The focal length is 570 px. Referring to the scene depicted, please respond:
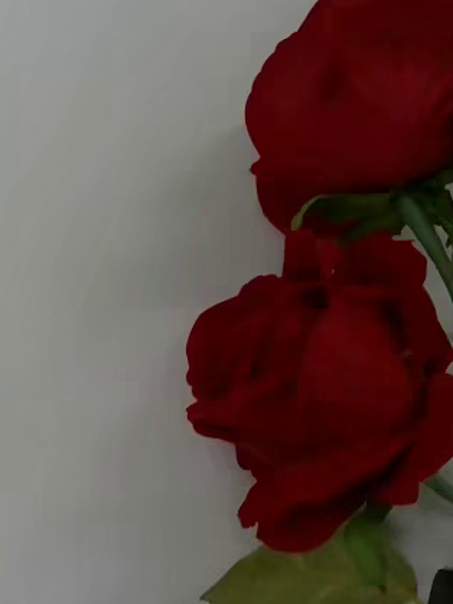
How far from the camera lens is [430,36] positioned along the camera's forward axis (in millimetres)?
161

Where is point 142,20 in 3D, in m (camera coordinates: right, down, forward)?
(-0.035, -0.117, 0.233)

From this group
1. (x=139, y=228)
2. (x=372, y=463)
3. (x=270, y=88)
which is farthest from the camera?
(x=139, y=228)

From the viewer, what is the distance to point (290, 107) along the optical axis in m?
0.17

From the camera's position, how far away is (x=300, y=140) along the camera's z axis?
0.560 feet

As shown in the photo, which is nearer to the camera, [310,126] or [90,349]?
[310,126]

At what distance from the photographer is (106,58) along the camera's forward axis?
0.749ft

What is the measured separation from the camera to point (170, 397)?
20.5 centimetres

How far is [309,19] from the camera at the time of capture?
173mm

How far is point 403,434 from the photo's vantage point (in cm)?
14.7

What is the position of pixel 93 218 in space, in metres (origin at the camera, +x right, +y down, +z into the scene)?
(-0.051, -0.032, 0.215)

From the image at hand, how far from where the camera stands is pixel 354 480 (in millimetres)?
151

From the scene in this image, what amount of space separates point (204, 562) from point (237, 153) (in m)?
0.15

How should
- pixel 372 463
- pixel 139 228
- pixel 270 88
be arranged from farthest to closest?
pixel 139 228
pixel 270 88
pixel 372 463

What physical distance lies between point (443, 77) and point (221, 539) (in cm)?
16.2

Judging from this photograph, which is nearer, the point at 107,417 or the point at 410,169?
the point at 410,169

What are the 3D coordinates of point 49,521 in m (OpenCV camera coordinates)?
(-0.062, 0.077, 0.192)

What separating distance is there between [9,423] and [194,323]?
7.6 cm

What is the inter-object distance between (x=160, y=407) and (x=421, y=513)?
101 mm

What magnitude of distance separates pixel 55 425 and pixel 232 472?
6.6 centimetres

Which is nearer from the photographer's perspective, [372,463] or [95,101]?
[372,463]

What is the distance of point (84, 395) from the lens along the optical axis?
0.661 ft
